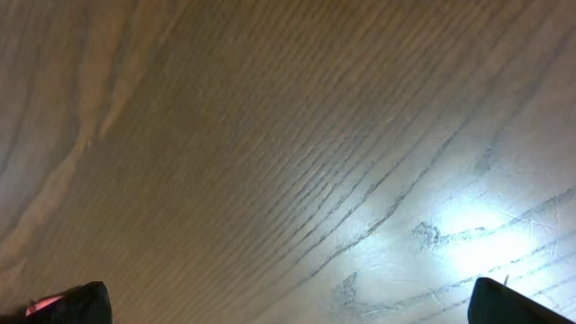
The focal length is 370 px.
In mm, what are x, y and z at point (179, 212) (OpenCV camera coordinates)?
(-73, 34, 245)

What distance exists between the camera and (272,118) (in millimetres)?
209

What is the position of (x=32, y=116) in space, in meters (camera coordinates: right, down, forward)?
(-0.170, -0.030, 0.241)

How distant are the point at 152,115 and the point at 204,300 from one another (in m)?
0.142

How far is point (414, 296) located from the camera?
0.764 ft

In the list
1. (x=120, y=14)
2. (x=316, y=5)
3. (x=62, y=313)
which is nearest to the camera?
(x=62, y=313)

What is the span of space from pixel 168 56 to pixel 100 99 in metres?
0.055

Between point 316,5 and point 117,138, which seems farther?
point 117,138

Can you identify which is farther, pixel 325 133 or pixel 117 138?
pixel 117 138

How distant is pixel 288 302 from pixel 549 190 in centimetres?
17.4

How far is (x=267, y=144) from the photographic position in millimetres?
215

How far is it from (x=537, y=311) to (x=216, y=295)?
229mm

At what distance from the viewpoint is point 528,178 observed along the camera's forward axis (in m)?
0.194

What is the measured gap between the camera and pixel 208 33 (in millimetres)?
199

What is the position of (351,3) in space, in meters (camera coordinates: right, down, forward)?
(0.031, -0.077, 0.181)

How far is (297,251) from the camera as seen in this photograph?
238 mm

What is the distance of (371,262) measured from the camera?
23.0cm

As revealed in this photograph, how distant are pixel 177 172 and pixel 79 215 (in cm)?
9.2

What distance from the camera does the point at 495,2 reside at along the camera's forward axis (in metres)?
0.169

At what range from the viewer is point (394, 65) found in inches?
7.36

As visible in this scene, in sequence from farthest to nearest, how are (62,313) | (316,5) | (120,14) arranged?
(120,14) → (316,5) → (62,313)

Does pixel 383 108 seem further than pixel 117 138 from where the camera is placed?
No
